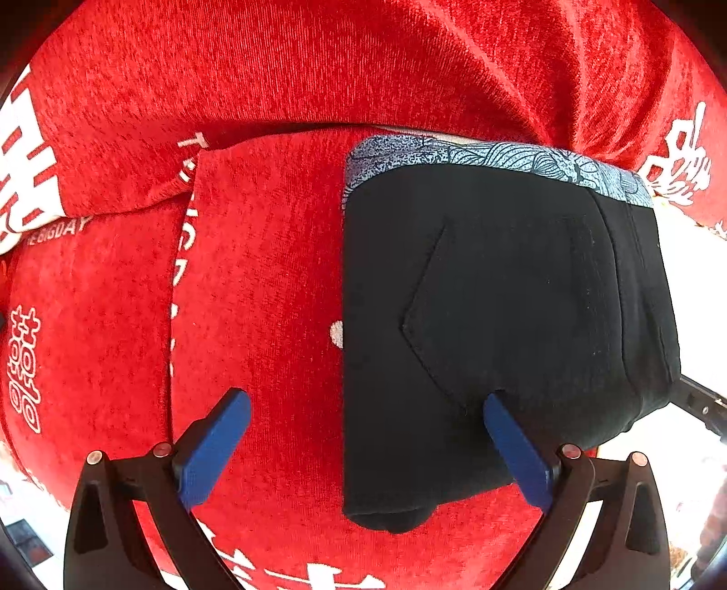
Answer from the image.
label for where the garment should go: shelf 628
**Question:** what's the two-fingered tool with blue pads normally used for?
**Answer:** it's used for gripping and picking things up.

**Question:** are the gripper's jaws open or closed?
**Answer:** the jaws are open, with a wide gap between them.

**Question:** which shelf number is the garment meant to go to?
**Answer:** it should go to shelf 628.

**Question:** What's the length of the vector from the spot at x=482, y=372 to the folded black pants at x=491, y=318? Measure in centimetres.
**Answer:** 2.4cm

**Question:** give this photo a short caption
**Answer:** folded black pants on red fabric

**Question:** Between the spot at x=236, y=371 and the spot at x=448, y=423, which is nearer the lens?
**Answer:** The spot at x=448, y=423

